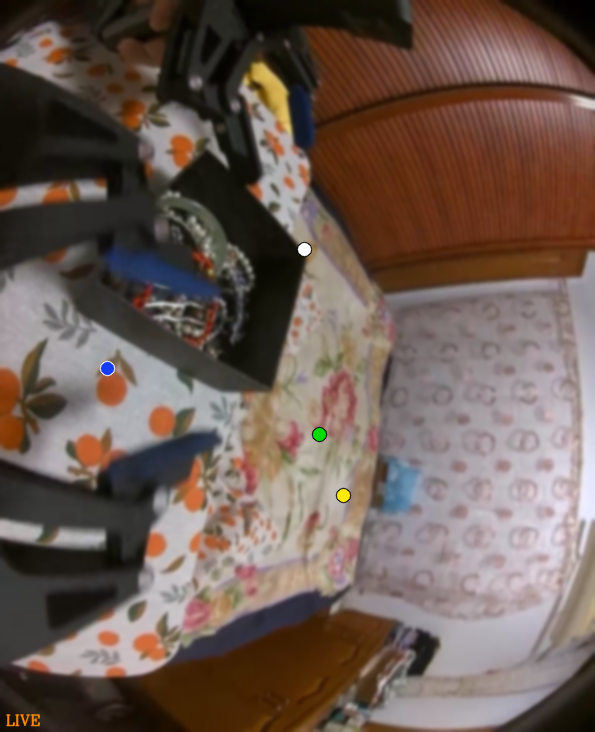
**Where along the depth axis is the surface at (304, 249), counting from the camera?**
79.1 cm

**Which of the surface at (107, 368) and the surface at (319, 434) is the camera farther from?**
the surface at (319, 434)

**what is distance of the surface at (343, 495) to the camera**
99.1 cm

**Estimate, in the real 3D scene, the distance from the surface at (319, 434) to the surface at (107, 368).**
78.2 cm

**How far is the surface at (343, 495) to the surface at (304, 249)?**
88.7 cm

